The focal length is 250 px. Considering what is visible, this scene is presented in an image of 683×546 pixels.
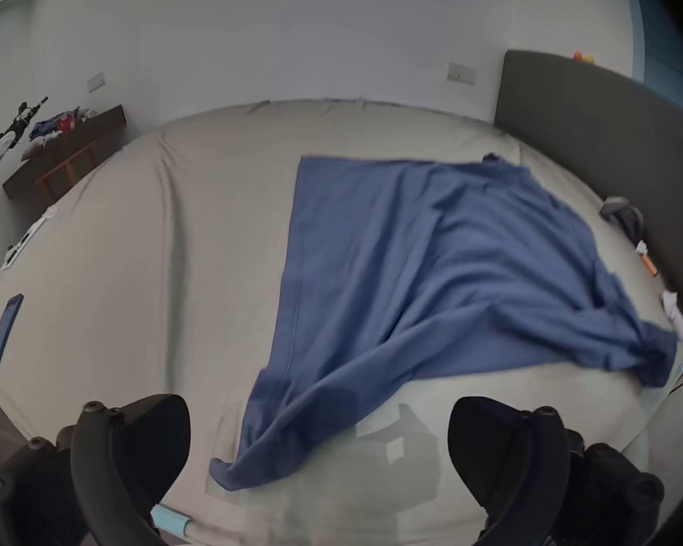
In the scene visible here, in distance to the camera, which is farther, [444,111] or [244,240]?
[444,111]

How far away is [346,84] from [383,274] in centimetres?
126.5

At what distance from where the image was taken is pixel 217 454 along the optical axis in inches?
5.01

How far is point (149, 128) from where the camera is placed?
1045mm

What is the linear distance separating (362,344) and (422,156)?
1.634ft

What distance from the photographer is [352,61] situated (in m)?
0.953

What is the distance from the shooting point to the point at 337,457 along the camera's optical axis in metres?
0.133

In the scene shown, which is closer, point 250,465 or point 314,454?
point 250,465

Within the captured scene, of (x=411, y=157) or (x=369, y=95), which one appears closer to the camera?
(x=411, y=157)

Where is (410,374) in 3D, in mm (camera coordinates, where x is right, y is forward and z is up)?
(51, 166, -73)

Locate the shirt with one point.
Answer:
(238, 472)

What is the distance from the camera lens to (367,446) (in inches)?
5.47

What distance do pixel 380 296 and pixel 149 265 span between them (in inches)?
10.61

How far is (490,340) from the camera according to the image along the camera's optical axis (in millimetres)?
183

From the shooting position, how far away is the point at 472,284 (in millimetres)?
229

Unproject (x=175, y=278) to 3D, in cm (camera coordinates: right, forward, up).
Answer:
(-18.2, 23.2, -0.5)

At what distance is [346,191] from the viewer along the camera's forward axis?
373 millimetres

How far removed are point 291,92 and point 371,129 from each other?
2.410ft
